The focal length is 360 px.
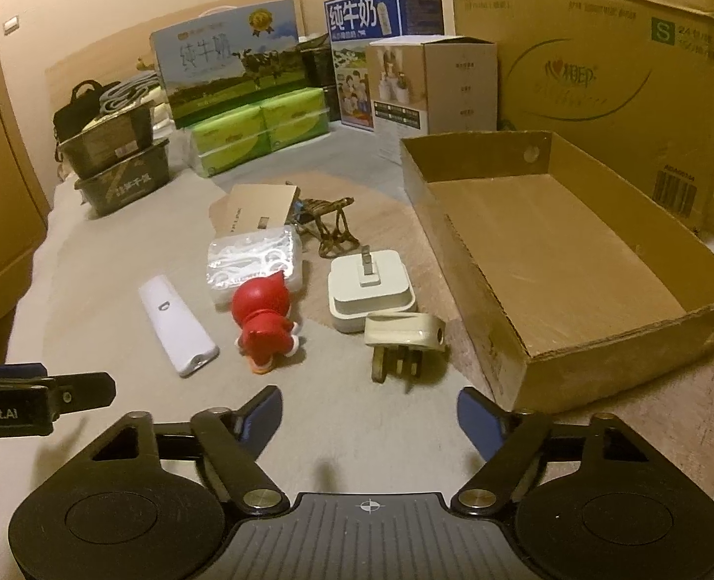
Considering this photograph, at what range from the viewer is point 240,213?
367 mm

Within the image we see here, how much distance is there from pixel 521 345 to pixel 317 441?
129 mm

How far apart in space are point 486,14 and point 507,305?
0.416 m

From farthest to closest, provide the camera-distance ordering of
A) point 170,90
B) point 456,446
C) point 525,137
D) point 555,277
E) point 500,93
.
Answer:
1. point 170,90
2. point 500,93
3. point 525,137
4. point 555,277
5. point 456,446

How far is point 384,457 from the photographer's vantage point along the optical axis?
19.4cm

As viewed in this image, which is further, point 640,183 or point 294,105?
point 294,105

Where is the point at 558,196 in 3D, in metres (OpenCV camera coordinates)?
(0.245, -0.117, 0.391)

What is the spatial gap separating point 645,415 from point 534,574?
0.722ft

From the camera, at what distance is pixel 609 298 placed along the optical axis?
0.259 metres

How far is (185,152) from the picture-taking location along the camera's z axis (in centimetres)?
63.1

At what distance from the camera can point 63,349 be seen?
29.5cm

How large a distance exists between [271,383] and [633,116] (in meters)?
0.462

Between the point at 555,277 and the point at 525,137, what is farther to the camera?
the point at 525,137

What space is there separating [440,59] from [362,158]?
0.209m

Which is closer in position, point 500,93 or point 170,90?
point 500,93

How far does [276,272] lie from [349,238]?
96 millimetres

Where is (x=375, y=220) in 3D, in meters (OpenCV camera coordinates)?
(0.020, -0.075, 0.393)

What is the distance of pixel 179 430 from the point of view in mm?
81

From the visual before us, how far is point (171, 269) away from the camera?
376mm

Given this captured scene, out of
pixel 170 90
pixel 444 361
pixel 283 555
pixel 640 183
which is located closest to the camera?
pixel 283 555

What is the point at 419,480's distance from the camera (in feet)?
0.590

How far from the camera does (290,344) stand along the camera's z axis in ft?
0.812

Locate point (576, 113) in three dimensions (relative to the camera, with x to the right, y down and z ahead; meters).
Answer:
(0.271, -0.225, 0.360)
